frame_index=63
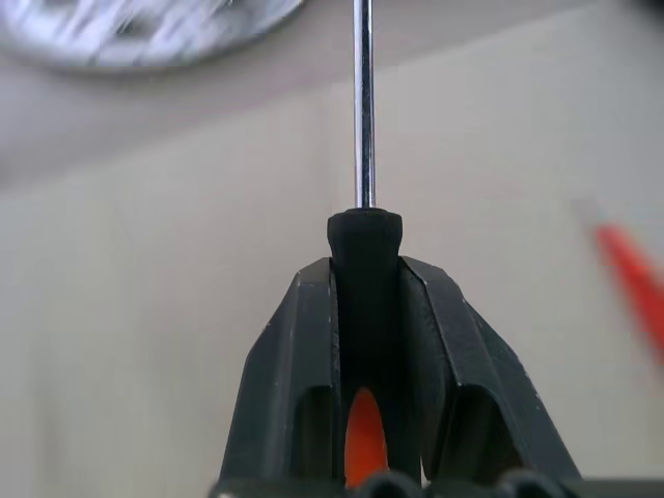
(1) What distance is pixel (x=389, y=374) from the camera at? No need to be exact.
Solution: 0.08 m
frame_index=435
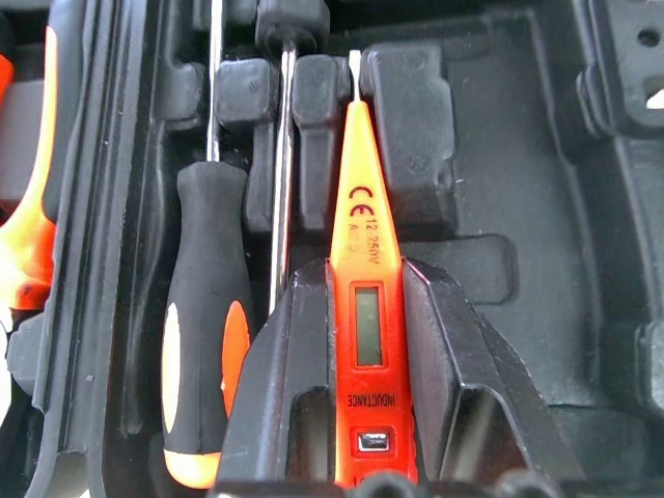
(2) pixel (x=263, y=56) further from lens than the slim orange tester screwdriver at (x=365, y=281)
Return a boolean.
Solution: True
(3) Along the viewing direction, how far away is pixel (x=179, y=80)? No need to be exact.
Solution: 0.12 m
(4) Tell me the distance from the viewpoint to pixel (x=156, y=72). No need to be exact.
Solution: 0.12 m
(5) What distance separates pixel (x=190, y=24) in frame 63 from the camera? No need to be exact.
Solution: 0.23 m
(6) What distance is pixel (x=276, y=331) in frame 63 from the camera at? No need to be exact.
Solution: 0.07 m
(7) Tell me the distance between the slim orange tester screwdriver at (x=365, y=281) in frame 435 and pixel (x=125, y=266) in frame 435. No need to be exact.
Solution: 0.06 m
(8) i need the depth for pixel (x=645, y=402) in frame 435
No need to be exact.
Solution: 0.09 m
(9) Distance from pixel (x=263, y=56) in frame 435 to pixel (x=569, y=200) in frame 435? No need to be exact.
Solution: 0.09 m
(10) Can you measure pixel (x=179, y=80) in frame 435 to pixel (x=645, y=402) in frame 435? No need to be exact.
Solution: 0.14 m
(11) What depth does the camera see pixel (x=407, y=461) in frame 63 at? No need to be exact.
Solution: 0.08 m
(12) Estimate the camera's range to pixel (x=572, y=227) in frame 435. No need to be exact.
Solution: 0.11 m
